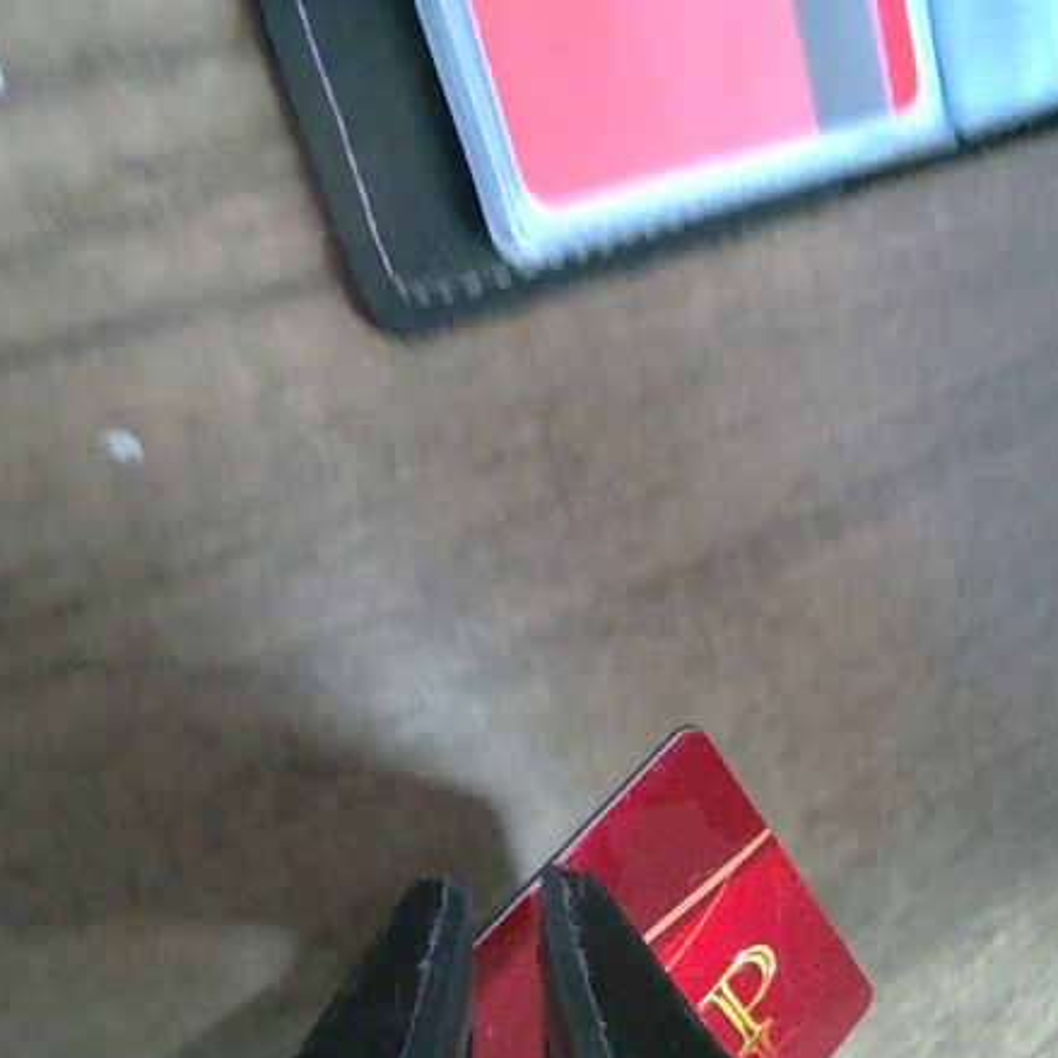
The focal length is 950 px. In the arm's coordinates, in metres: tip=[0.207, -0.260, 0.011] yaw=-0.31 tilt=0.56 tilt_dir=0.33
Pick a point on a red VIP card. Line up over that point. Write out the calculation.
Red VIP card: at (680, 849)
Going straight down, the gripper lands at: (487, 912)
Offset right in the image ≈ 0.026 m
Offset up in the image ≈ 0.002 m
Image right, in the arm's axes = (cos(yaw), sin(yaw)) = (cos(-0.31), sin(-0.31)) = (0.952, -0.305)
Image up, in the arm's axes = (-sin(yaw), cos(yaw)) = (0.305, 0.952)
Move = offset right × image right + offset up × image up = 0.026 × (0.952, -0.305) + 0.002 × (0.305, 0.952) = (0.025, -0.006) m
Target = tip + move = (0.207, -0.260) + (0.025, -0.006) = (0.232, -0.266) m
Length of the move = √(0.025² + (-0.006)²) = 0.026 m
Lined up before the move (within 0.02 m)? 0.026 ≥ 0.02, so no
